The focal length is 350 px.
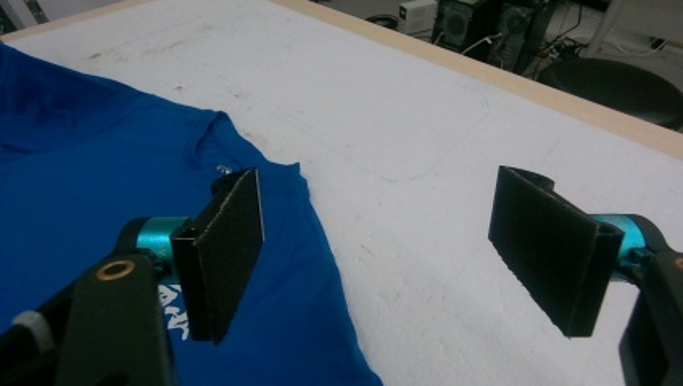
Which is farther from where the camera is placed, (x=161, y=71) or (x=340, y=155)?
(x=161, y=71)

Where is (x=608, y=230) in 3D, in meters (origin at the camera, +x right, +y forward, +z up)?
(0.053, 0.069, -0.008)

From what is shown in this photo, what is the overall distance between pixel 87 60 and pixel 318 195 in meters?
0.410

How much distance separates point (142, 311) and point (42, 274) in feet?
0.863

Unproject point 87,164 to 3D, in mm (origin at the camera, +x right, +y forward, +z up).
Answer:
(-233, 320, 25)

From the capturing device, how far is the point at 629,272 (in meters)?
0.073

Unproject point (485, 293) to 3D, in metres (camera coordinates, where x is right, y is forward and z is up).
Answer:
(0.096, 0.230, -0.067)

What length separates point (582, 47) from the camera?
1.665 m

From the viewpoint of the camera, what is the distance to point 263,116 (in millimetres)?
370

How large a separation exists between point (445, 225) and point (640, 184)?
17.6cm

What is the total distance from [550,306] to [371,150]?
0.255 m

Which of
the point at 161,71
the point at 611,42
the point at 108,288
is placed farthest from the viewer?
the point at 611,42

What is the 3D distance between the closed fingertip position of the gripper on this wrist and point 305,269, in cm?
13.6

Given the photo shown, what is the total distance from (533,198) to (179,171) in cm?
29.5

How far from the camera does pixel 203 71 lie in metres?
0.438

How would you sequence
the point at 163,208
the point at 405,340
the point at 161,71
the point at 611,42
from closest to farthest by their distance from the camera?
the point at 405,340
the point at 163,208
the point at 161,71
the point at 611,42

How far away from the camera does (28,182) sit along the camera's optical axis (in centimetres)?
30.7

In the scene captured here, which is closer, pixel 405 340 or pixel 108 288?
pixel 108 288

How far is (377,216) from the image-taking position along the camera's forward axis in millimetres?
276

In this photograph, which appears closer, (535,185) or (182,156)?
(535,185)

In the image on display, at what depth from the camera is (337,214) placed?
278mm

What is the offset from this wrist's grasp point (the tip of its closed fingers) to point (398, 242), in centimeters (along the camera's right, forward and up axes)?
(3.4, 14.7, -3.0)

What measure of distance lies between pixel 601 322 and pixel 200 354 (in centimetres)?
24.5

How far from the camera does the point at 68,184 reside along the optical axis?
30.3cm

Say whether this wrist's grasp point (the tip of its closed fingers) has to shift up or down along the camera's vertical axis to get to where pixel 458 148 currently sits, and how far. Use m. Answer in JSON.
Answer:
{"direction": "up", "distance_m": 0.048}

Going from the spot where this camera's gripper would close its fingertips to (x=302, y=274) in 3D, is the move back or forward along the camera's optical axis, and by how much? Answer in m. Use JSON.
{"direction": "forward", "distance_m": 0.122}

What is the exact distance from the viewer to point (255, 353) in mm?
203
